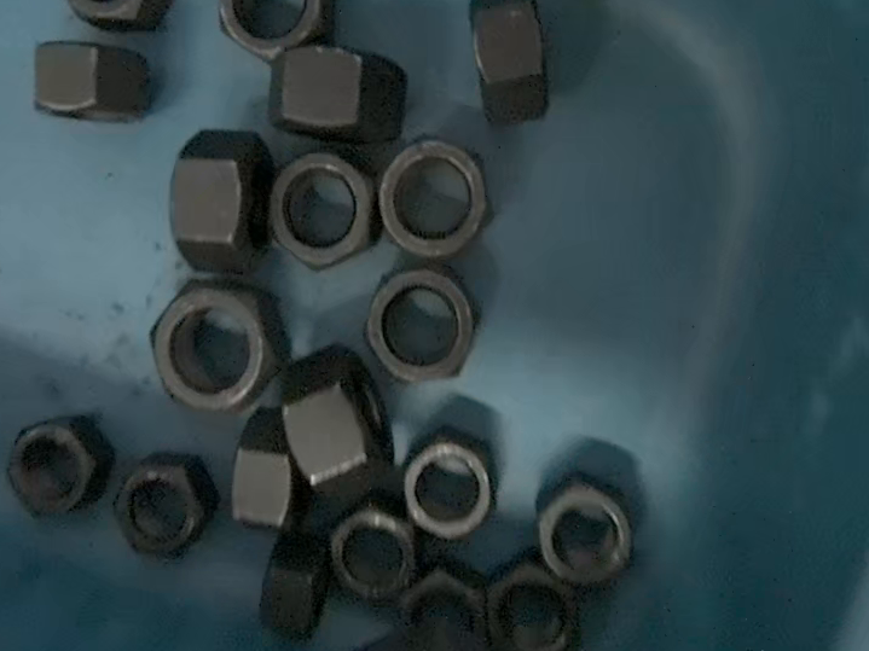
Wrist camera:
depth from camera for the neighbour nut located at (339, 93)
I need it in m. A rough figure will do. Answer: 0.14 metres
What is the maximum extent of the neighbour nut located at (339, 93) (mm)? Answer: 24 millimetres
